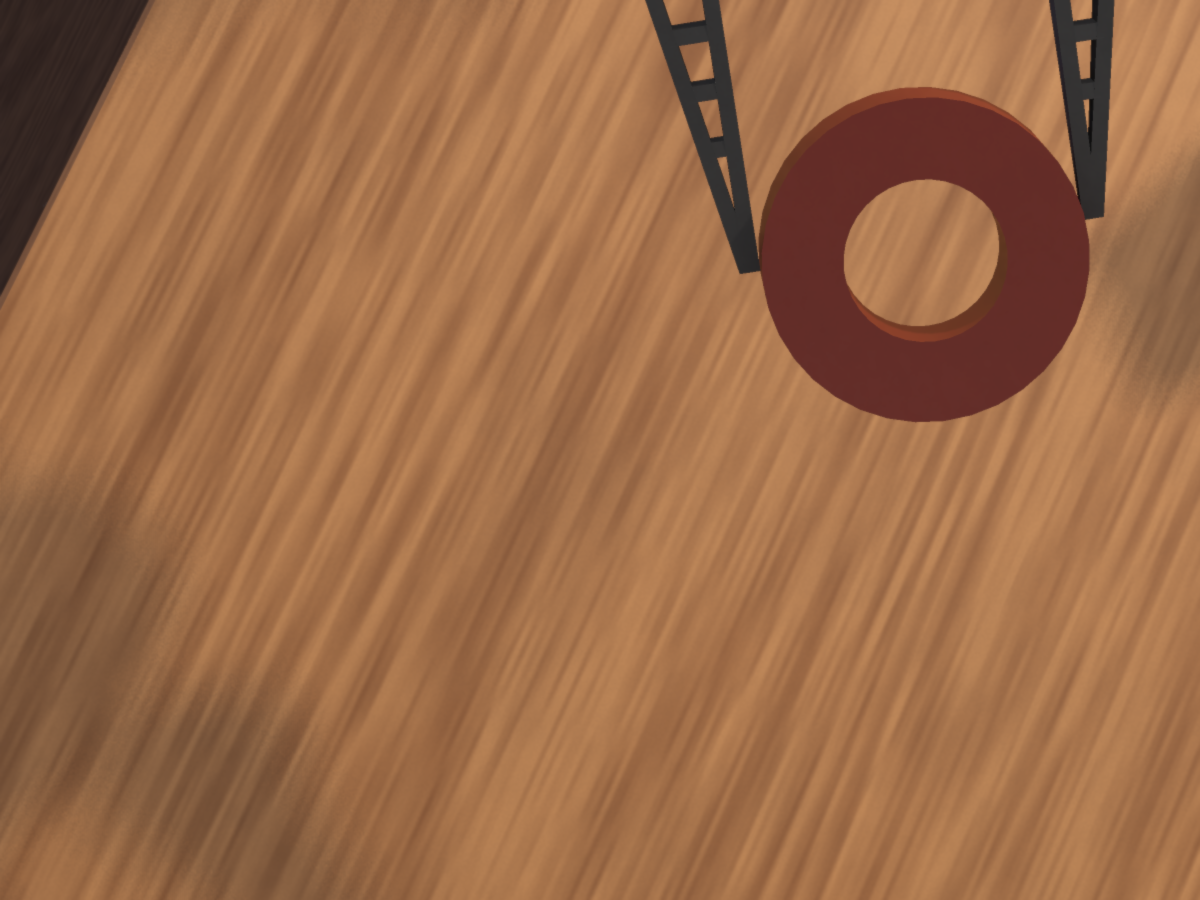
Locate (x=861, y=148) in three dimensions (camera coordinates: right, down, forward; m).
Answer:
(0.051, -0.058, 0.834)

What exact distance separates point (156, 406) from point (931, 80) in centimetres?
20.3

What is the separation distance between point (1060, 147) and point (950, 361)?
0.689ft

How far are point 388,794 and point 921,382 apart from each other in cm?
21.3

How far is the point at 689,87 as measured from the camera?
0.84 metres

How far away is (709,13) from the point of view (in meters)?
0.83

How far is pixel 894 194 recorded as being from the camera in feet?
3.40

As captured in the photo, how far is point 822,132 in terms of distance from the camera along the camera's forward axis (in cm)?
83.6

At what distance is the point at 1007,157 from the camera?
834mm

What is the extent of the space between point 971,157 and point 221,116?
0.868 feet

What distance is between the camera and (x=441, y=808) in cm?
99.7

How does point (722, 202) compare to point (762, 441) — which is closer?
point (722, 202)

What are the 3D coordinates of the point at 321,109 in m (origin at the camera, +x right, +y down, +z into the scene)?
(-0.067, -0.082, 1.041)

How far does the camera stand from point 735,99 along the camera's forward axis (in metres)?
1.04

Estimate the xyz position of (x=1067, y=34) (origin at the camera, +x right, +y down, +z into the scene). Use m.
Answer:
(0.091, -0.081, 0.834)

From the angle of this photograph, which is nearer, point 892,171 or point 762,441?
point 892,171

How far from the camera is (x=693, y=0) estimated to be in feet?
3.44

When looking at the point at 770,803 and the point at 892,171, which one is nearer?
the point at 892,171

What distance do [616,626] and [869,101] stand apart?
0.20 m

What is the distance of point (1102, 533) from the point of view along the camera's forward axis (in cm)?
101.5

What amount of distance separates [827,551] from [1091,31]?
0.21 metres
